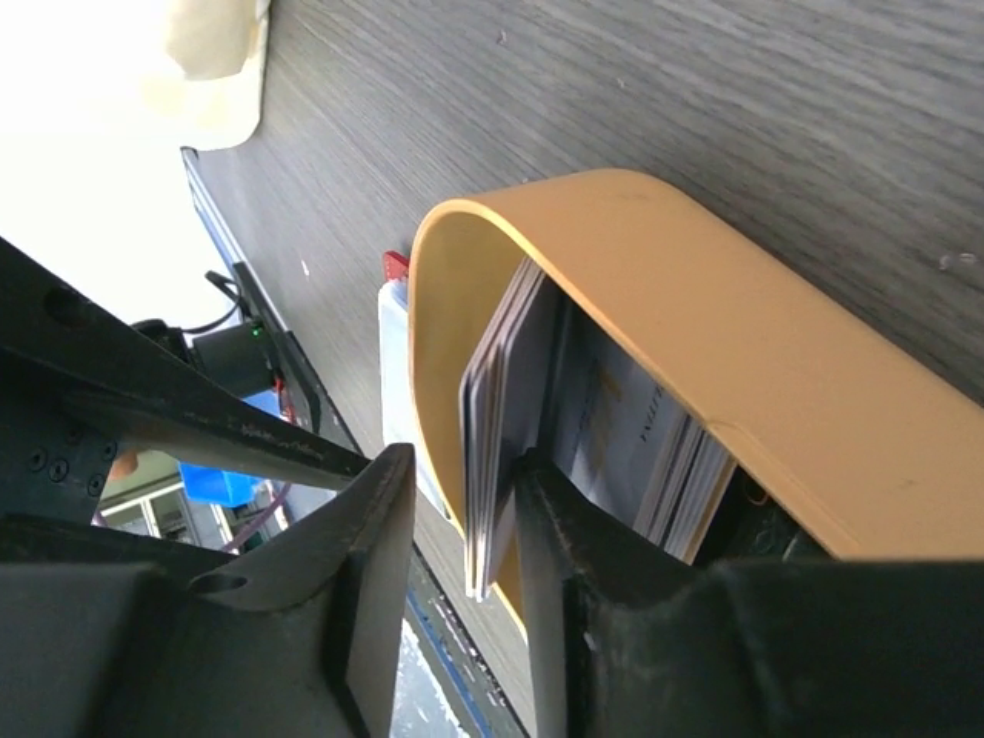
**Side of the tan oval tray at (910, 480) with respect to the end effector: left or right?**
right

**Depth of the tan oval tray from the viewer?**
7.6 cm

